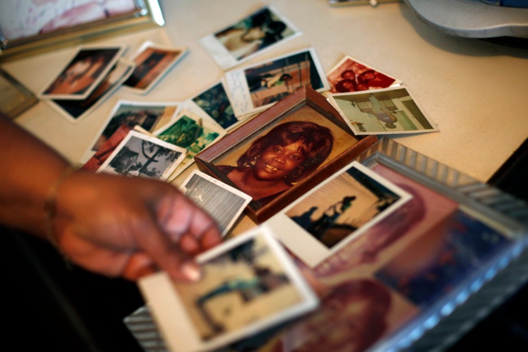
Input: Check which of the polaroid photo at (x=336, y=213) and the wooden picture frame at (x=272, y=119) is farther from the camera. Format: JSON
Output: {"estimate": "wooden picture frame"}
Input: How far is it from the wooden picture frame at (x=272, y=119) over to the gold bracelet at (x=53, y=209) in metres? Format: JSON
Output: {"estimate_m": 0.205}
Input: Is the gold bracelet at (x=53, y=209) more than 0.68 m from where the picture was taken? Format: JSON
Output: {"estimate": false}
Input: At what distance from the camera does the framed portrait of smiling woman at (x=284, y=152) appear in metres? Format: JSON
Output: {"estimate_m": 0.537}
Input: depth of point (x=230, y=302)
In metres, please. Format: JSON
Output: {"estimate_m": 0.402}
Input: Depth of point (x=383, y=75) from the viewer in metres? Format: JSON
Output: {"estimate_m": 0.607}
